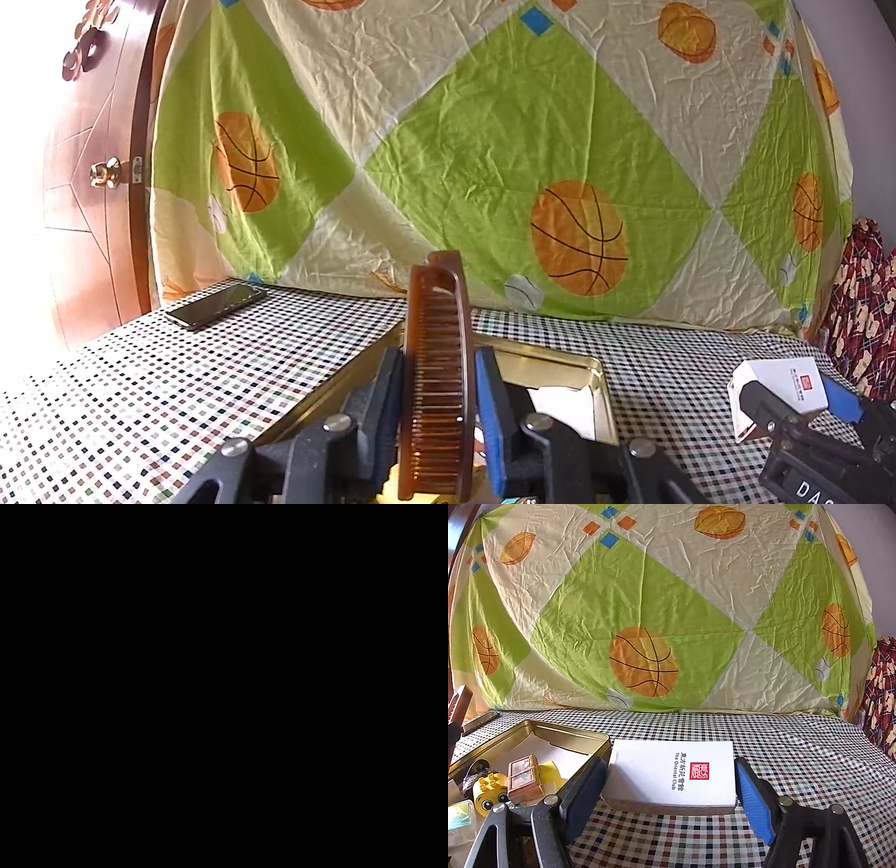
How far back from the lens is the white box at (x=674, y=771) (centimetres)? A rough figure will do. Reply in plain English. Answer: 10cm, roughly.
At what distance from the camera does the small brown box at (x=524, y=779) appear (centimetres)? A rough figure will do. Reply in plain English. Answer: It's about 15cm away.
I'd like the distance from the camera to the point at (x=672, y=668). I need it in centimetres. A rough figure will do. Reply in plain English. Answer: About 44cm from the camera.
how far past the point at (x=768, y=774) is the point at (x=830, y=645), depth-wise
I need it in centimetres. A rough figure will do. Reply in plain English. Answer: Around 17cm deeper.
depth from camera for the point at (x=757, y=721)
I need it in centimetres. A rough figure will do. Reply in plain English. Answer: Around 43cm.
